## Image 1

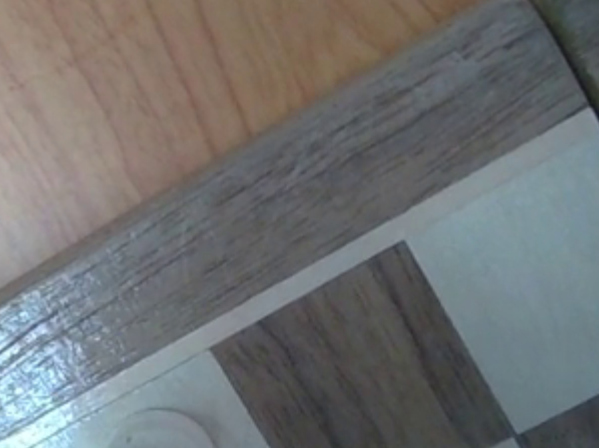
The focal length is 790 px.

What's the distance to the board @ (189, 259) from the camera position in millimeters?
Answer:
105 mm
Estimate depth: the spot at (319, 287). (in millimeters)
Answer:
106 mm
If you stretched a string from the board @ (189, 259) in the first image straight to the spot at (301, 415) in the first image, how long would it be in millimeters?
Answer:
26 mm
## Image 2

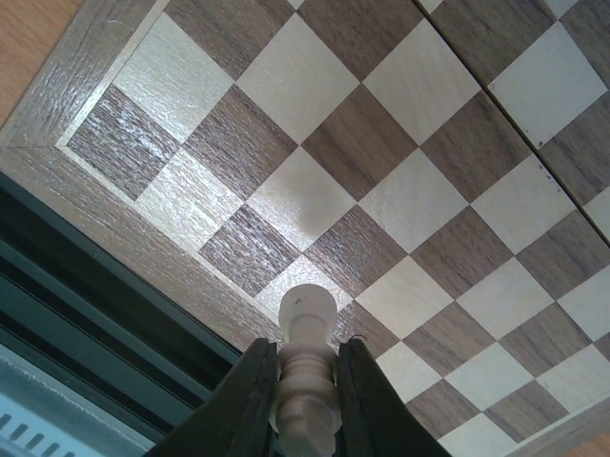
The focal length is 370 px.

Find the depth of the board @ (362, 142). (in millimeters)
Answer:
133 mm
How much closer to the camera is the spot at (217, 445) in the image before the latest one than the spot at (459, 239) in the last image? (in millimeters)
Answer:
39 mm
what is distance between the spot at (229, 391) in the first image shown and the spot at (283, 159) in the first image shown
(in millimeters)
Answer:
32 mm
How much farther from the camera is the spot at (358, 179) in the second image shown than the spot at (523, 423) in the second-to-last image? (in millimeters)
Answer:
30 mm
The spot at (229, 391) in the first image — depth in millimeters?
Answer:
107 mm
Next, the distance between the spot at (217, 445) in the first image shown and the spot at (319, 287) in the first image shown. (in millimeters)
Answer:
27 mm
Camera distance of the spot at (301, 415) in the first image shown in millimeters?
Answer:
108 mm
